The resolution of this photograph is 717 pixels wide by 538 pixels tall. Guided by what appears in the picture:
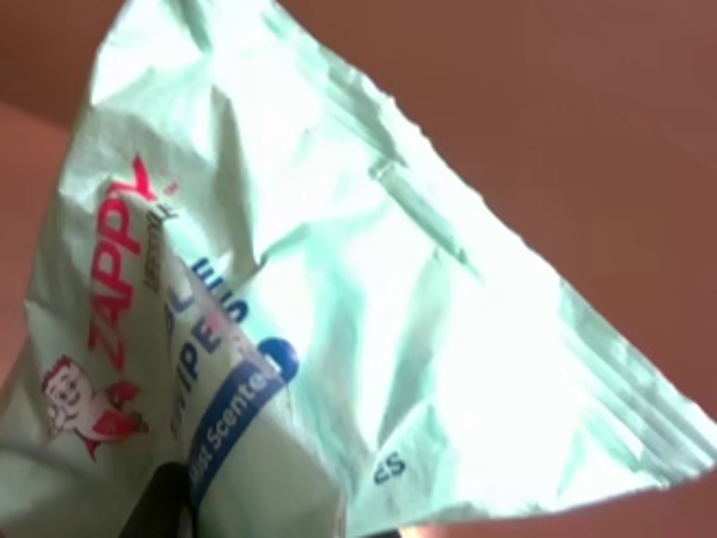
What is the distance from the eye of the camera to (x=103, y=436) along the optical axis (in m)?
0.10

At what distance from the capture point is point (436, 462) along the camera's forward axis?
3.41 inches

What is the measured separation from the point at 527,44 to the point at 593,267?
0.32m

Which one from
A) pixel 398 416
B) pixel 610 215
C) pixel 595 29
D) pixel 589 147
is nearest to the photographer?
pixel 398 416

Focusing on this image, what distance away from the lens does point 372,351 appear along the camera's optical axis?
8.9 cm

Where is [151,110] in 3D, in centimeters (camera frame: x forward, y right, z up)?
(9.4, -2.8, 2.2)

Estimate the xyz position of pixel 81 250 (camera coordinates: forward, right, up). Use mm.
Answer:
(97, -39, 3)

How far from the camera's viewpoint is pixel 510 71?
563 mm

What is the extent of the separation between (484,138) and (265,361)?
573 mm

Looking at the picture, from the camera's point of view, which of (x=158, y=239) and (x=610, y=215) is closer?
(x=158, y=239)

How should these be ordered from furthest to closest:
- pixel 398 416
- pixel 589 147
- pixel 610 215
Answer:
pixel 610 215
pixel 589 147
pixel 398 416

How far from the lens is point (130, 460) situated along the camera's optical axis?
0.10 meters

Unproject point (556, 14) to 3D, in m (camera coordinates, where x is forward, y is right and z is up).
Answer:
(0.518, 0.136, 0.178)

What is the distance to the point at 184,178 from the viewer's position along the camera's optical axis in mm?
93

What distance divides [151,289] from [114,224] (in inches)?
0.43

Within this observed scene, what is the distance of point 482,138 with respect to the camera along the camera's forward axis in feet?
2.06

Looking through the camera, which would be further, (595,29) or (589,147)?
(589,147)

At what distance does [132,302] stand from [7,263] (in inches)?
18.94

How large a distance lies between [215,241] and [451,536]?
0.60 m

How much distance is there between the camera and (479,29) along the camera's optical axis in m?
0.53

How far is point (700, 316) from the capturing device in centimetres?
86.4

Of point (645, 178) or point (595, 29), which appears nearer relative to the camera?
point (595, 29)
